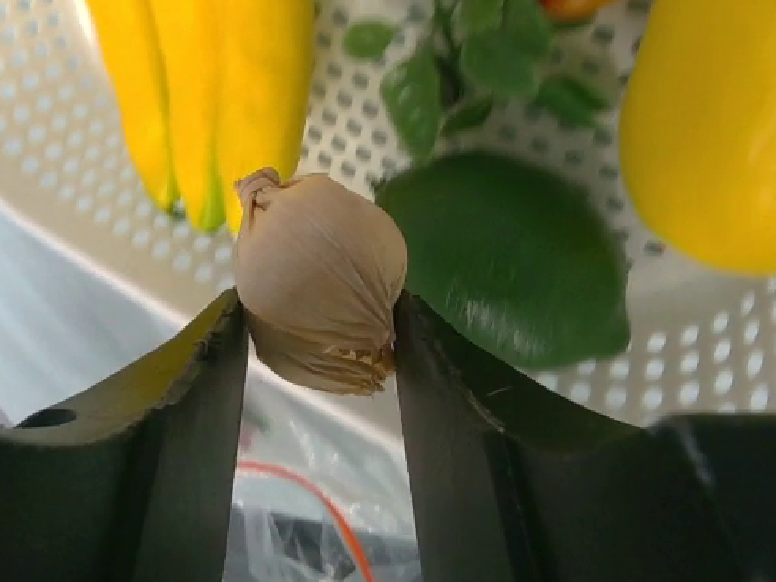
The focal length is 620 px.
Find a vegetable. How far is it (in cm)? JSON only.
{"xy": [516, 261], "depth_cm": 17.7}
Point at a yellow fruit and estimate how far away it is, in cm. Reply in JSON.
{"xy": [723, 106], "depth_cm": 12.8}
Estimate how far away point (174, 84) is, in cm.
23.9
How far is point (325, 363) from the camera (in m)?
0.132
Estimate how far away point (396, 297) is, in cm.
13.4
